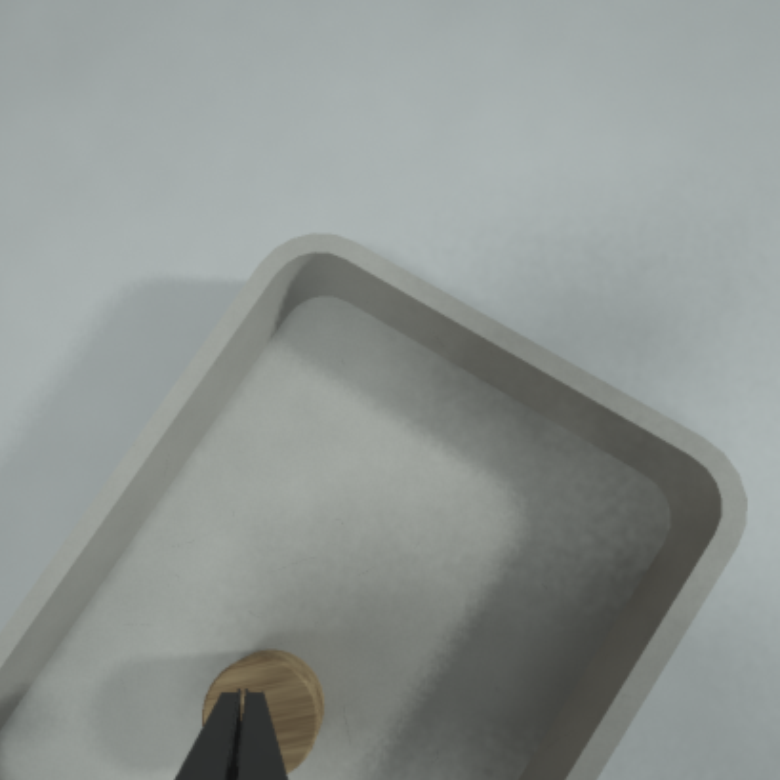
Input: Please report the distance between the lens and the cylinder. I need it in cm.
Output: 15.9 cm.
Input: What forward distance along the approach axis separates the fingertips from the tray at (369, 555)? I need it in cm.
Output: 4.3 cm.
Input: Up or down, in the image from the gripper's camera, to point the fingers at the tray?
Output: Up.
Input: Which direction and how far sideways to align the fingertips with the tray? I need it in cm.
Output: Right: 3.2 cm.
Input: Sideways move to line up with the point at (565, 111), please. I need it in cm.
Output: Right: 9.4 cm.
